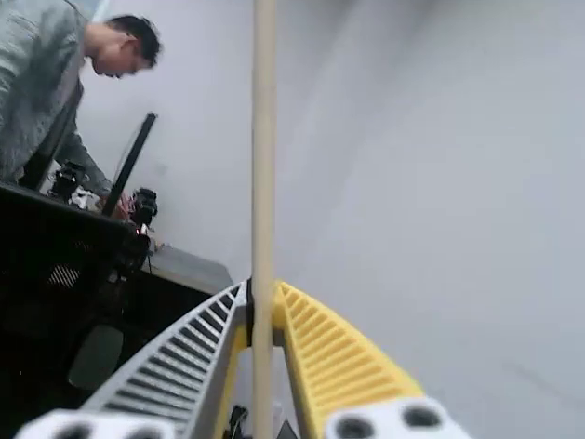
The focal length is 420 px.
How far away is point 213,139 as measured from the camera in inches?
71.80

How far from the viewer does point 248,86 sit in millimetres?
1835

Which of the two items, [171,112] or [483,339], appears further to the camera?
[171,112]

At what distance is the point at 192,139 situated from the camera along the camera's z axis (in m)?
1.811

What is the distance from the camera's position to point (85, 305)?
1.791 feet

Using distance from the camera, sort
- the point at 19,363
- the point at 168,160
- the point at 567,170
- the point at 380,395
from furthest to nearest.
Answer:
the point at 168,160, the point at 567,170, the point at 19,363, the point at 380,395

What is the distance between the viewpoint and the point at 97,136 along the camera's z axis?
1740mm

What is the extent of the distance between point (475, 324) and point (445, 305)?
92 millimetres

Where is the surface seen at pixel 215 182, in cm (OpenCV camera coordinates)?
(-33.6, -16.0, 182.6)

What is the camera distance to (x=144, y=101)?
70.21 inches

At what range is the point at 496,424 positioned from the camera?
2.528 feet

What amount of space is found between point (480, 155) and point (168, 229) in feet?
4.117

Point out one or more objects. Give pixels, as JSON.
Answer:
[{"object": "stick", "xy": [265, 136]}]

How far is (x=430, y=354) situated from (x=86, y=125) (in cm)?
155.5

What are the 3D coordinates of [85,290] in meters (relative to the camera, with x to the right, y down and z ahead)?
(-0.265, 0.091, 0.538)

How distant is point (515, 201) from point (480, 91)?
396 mm

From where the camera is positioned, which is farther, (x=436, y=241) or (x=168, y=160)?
(x=168, y=160)

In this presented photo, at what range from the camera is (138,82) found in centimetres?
177.9
